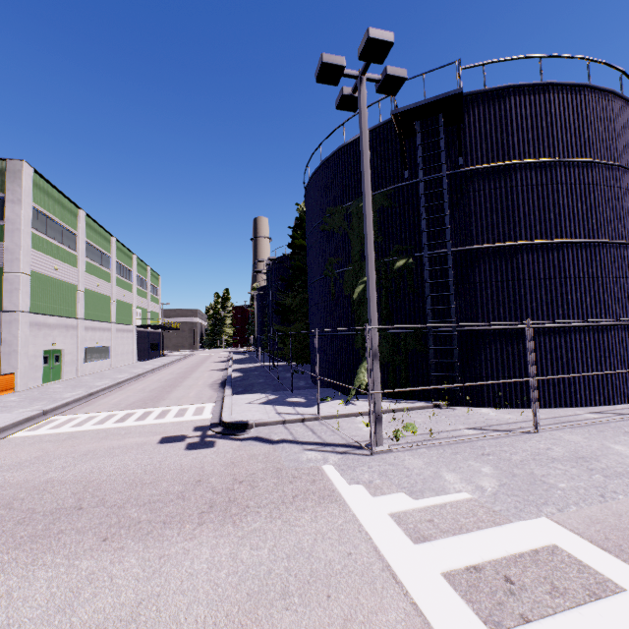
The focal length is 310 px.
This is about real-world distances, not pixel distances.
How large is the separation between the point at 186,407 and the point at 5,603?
10.7 meters

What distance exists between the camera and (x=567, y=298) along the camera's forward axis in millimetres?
11500

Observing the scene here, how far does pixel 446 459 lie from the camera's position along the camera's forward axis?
7168 millimetres

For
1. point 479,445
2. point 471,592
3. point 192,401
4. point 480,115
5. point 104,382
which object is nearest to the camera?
point 471,592

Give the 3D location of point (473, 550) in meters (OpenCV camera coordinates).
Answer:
(2.20, 3.27, 4.35)

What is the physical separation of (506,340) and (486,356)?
926mm

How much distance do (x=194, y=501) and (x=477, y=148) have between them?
14.6 meters

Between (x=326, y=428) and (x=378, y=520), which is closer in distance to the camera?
(x=378, y=520)

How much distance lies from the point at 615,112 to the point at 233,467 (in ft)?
62.1

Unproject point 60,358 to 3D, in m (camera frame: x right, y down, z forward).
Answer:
(-20.50, 3.53, 25.38)

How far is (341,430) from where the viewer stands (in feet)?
31.3

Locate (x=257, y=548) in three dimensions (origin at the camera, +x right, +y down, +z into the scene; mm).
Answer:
(-832, 3392, 4551)

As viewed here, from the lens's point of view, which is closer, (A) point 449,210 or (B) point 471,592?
(B) point 471,592

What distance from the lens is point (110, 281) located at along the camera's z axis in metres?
35.7

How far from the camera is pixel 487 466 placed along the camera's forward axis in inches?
265

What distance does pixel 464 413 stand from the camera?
36.3 feet

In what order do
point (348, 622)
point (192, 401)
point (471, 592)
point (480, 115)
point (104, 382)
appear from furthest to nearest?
1. point (104, 382)
2. point (192, 401)
3. point (480, 115)
4. point (471, 592)
5. point (348, 622)

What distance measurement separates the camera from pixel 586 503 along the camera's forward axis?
17.6 feet

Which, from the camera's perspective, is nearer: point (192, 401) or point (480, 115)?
point (480, 115)

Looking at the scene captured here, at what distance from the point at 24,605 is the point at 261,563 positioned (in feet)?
9.07

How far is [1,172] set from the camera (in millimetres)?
20547

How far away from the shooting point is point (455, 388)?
11727 mm

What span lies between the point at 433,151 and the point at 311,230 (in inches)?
313
